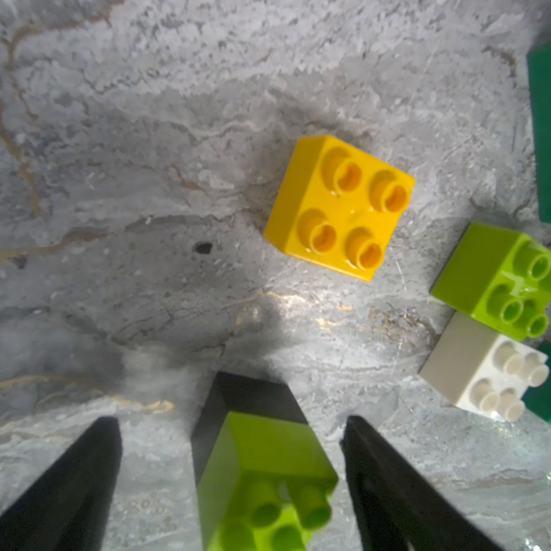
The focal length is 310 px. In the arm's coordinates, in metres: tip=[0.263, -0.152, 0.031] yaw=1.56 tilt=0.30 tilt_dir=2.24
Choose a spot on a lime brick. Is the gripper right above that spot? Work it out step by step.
Lime brick: pixel (262, 481)
Spot straight below the gripper: (233, 438)
Offset right in the picture ≈ 0.003 m
Offset up in the picture ≈ 0.008 m, ignoring height (the point only appears below the landing spot because of the viewpoint)
Picture right, in the arm's axes = (cos(yaw), sin(yaw)) = (cos(1.56), sin(1.56)) = (0.011, 1.000)
Picture up, in the arm's axes = (-sin(yaw), cos(yaw)) = (-1.000, 0.011)
Move = offset right × picture right + offset up × picture up = 0.003 × (0.011, 1.000) + 0.008 × (-1.000, 0.011) = (-0.008, 0.003) m
Target = tip + move = (0.263, -0.152) + (-0.008, 0.003) = (0.255, -0.149) m
Distance to move = √((-0.008)² + 0.003²) = 0.009 m
Lined up (within 0.02 m)? 0.009 < 0.02, so yes
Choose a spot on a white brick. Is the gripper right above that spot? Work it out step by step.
White brick: pixel (480, 373)
Spot straight below the gripper: (233, 438)
Offset right in the picture ≈ 0.099 m
Offset up in the picture ≈ 0.003 m
Picture right, in the arm's axes = (cos(yaw), sin(yaw)) = (cos(1.56), sin(1.56)) = (0.011, 1.000)
Picture up, in the arm's axes = (-sin(yaw), cos(yaw)) = (-1.000, 0.011)
Move = offset right × picture right + offset up × picture up = 0.099 × (0.011, 1.000) + 0.003 × (-1.000, 0.011) = (-0.002, 0.099) m
Target = tip + move = (0.263, -0.152) + (-0.002, 0.099) = (0.261, -0.053) m
Distance to move = √((-0.002)² + 0.099²) = 0.099 m
Lined up (within 0.02 m)? 0.099 ≥ 0.02, so no
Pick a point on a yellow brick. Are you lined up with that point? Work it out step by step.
Yellow brick: pixel (339, 207)
Spot straight below the gripper: (233, 438)
Offset right in the picture ≈ 0.032 m
Offset up in the picture ≈ 0.065 m
Picture right, in the arm's axes = (cos(yaw), sin(yaw)) = (cos(1.56), sin(1.56)) = (0.011, 1.000)
Picture up, in the arm's axes = (-sin(yaw), cos(yaw)) = (-1.000, 0.011)
Move = offset right × picture right + offset up × picture up = 0.032 × (0.011, 1.000) + 0.065 × (-1.000, 0.011) = (-0.065, 0.033) m
Target = tip + move = (0.263, -0.152) + (-0.065, 0.033) = (0.198, -0.119) m
Distance to move = √((-0.065)² + 0.033²) = 0.073 m
Lined up (within 0.02 m)? 0.073 ≥ 0.02, so no
